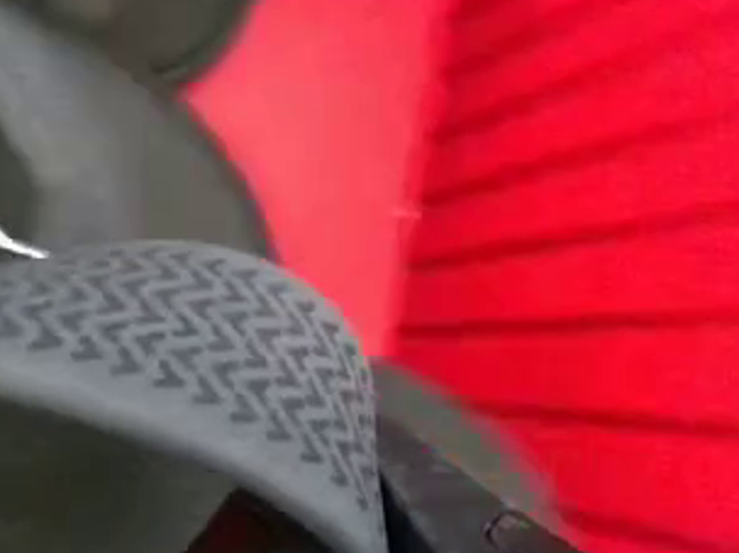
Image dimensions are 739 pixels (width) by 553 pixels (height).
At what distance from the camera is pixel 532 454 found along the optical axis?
287 mm

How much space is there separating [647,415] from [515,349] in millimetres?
63

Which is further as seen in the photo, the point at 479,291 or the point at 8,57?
the point at 479,291

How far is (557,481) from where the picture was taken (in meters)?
0.274

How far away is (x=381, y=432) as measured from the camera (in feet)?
0.322

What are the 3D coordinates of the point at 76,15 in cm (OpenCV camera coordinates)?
(-9.3, -8.3, 24.3)

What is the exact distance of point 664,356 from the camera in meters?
0.251

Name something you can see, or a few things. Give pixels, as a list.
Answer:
- zigzag-patterned strap [145,325]

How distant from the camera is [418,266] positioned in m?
0.369

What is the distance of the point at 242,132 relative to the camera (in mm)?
337

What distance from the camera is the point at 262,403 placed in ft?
0.252

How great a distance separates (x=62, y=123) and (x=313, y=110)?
0.606 feet

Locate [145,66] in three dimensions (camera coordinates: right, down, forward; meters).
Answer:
(-0.080, -0.075, 0.274)

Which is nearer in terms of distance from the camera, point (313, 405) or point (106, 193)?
point (313, 405)

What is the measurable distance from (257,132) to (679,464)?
208 millimetres

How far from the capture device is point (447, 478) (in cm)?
8.2

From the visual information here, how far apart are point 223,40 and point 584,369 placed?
0.598 feet

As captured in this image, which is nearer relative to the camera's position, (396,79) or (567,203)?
(567,203)
